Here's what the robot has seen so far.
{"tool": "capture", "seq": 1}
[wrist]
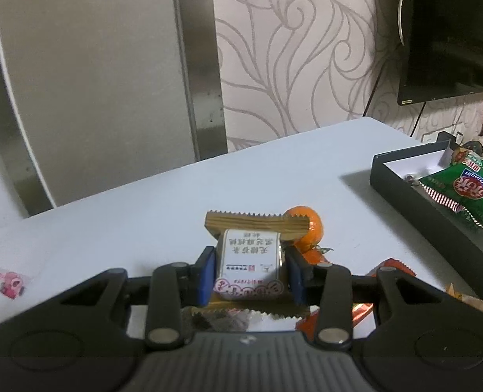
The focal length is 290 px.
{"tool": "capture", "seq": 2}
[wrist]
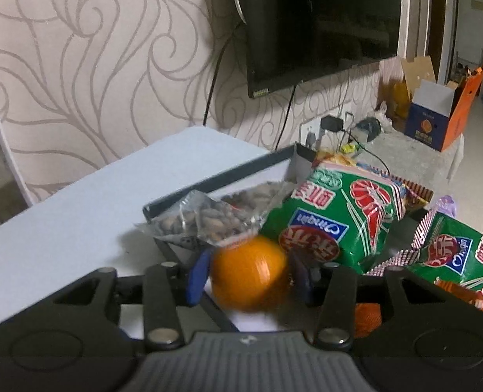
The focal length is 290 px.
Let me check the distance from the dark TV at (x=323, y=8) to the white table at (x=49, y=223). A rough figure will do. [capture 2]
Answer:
71 cm
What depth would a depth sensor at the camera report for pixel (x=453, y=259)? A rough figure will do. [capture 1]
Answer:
23 cm
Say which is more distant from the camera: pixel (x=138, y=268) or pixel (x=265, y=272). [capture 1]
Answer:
Pixel (x=138, y=268)
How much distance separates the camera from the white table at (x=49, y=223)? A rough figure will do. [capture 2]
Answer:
27 cm
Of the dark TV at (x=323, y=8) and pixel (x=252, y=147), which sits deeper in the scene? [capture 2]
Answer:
The dark TV at (x=323, y=8)
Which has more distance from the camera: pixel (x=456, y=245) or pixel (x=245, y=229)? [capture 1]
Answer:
Pixel (x=456, y=245)
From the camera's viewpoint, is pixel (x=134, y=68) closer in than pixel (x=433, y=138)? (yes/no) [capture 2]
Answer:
Yes
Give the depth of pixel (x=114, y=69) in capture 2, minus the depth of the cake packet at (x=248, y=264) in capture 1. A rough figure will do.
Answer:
28 cm
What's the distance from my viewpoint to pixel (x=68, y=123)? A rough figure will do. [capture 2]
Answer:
40 cm
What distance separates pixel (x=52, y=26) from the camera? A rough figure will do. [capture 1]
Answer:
30 cm
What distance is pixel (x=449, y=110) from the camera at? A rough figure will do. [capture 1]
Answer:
86 cm
